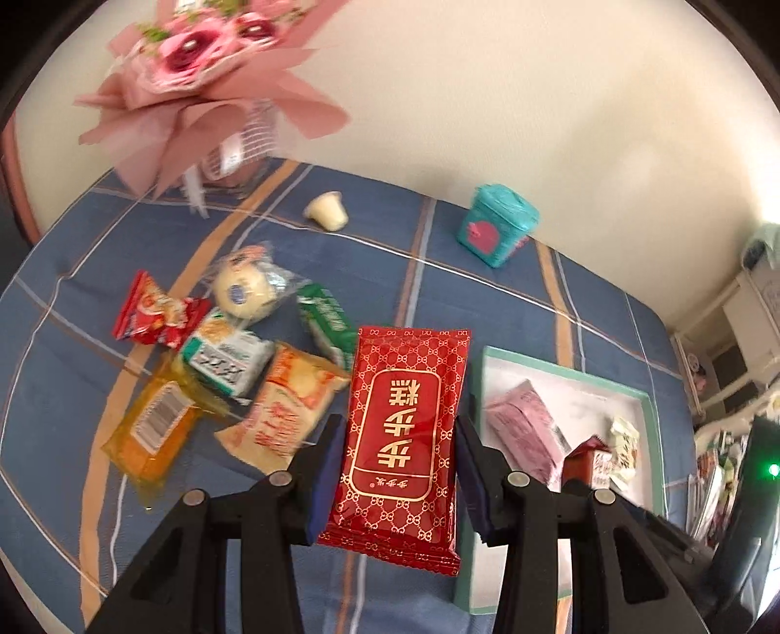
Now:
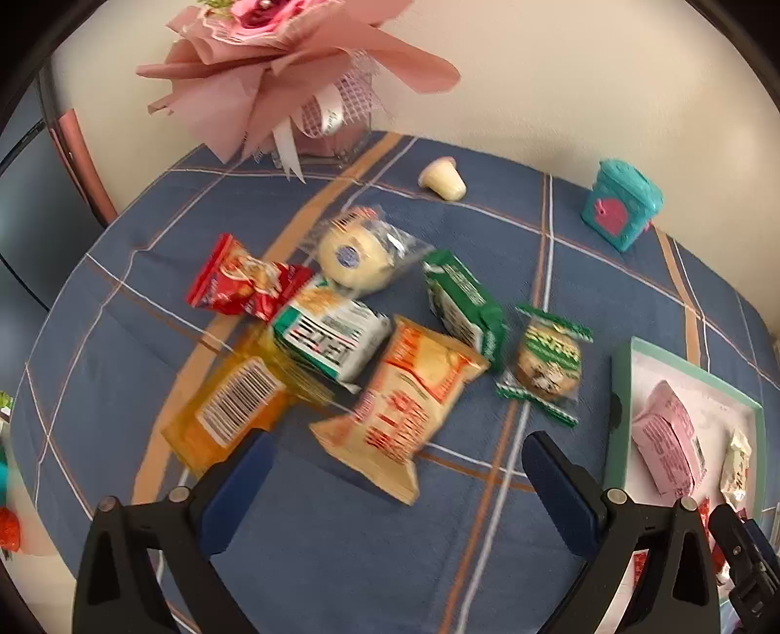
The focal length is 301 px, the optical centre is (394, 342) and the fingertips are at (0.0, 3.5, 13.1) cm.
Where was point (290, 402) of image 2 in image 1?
[199, 415]
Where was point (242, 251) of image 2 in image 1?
[155, 289]
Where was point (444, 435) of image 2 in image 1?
[320, 434]
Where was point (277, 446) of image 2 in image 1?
[191, 451]
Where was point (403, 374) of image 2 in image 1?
[280, 389]
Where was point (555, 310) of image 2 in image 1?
[417, 327]
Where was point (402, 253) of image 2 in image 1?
[283, 287]
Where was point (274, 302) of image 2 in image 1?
[182, 332]
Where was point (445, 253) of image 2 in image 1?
[315, 287]
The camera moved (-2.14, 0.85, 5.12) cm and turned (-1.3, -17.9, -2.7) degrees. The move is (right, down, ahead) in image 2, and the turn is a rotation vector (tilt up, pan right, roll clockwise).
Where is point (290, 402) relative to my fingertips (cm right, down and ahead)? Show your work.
Same point in image 1: (199, 415)
Lens distortion: too large to triangulate
Depth ≈ 16.8 cm
Right of the camera ≈ -6.2 cm
Down from the camera ≈ 3.5 cm
From the fingertips = (right, down, depth) - fingertips = (-6.2, 3.5, 16.8) - (0.0, 3.5, 13.1) = (-6.2, 0.0, 3.7) cm
Between the fingers? no
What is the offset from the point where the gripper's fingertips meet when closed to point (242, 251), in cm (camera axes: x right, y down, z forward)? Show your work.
Same point in image 1: (155, 289)
Lens distortion: too large to triangulate
Depth ≈ 19.0 cm
Right of the camera ≈ -11.0 cm
Down from the camera ≈ -6.5 cm
From the fingertips = (right, down, depth) - fingertips = (-11.0, -6.5, 19.0) - (0.0, 3.5, 13.1) = (-11.0, -10.0, 5.9) cm
Between the fingers? no
